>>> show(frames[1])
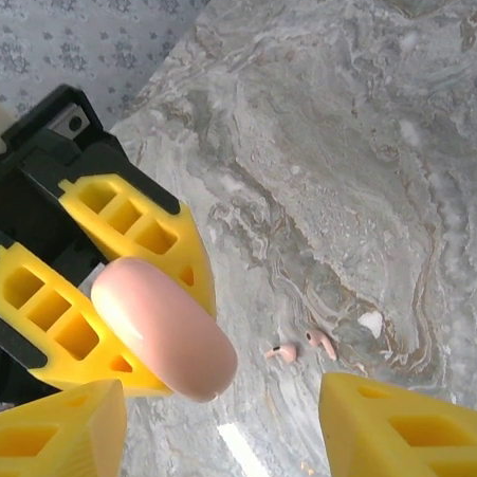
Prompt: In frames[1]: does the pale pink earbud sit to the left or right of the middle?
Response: right

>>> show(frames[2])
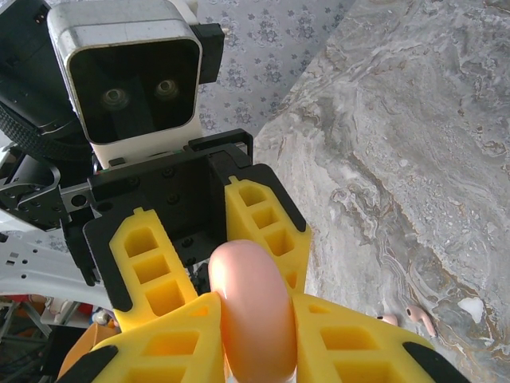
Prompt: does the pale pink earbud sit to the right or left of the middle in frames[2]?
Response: right

